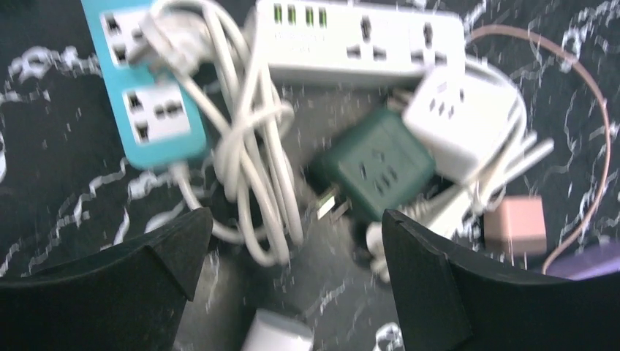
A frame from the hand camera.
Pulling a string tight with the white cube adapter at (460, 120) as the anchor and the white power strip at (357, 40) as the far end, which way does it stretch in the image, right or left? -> left
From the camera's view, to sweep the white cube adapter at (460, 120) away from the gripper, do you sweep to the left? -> no
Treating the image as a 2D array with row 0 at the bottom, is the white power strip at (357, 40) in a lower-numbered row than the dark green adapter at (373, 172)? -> no
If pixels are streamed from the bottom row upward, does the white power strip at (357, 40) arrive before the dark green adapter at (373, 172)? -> no
